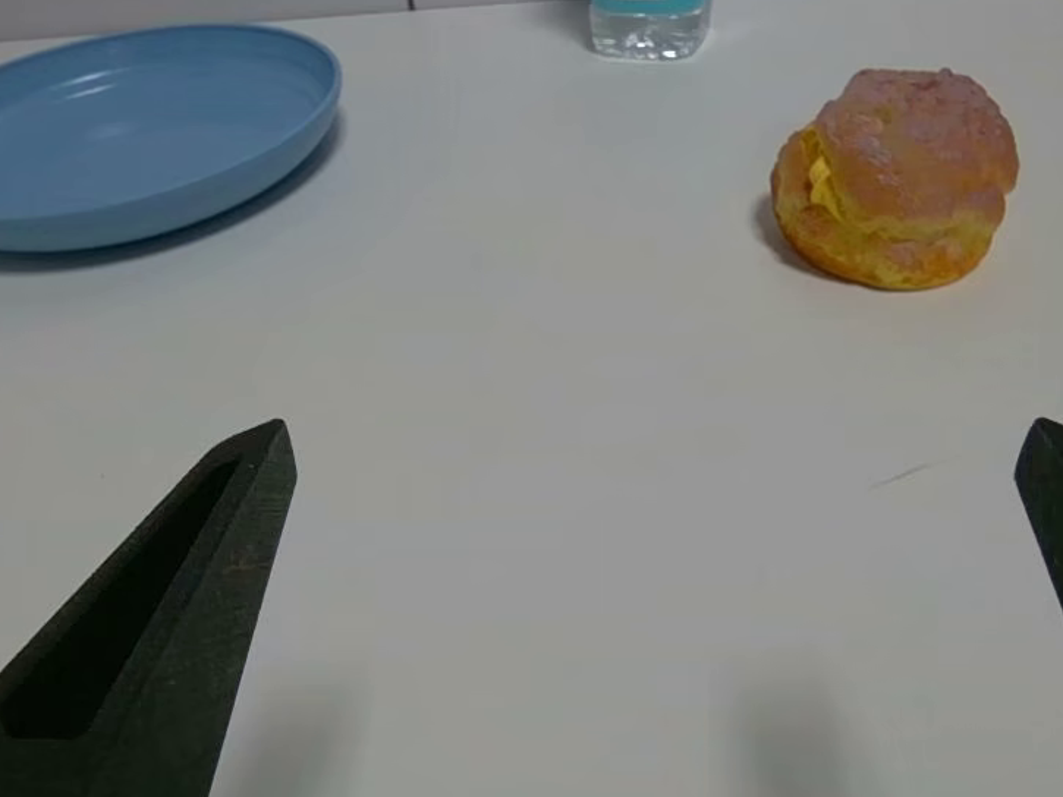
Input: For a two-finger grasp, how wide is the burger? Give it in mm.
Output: Around 78 millimeters.
